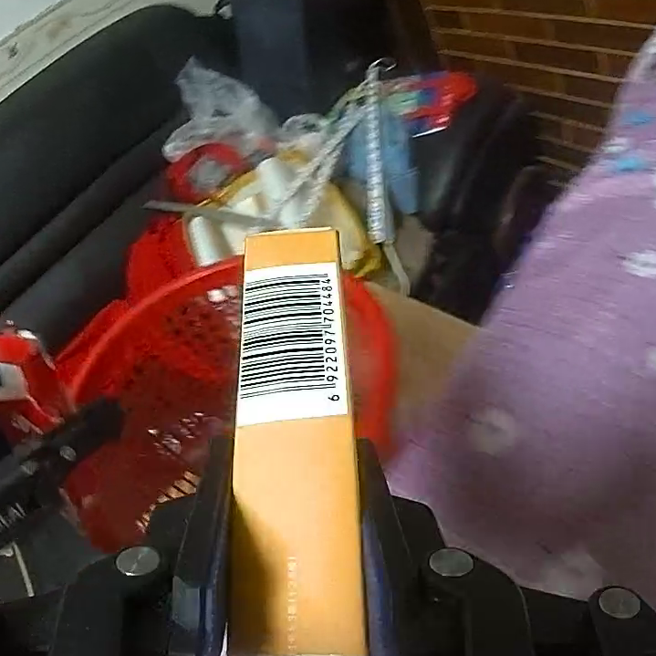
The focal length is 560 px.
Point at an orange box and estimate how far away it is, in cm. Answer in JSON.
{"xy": [297, 606], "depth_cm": 8.2}
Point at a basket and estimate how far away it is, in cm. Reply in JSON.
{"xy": [166, 359], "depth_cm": 38.5}
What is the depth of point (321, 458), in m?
0.100
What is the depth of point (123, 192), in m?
1.080
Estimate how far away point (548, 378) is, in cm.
25.6
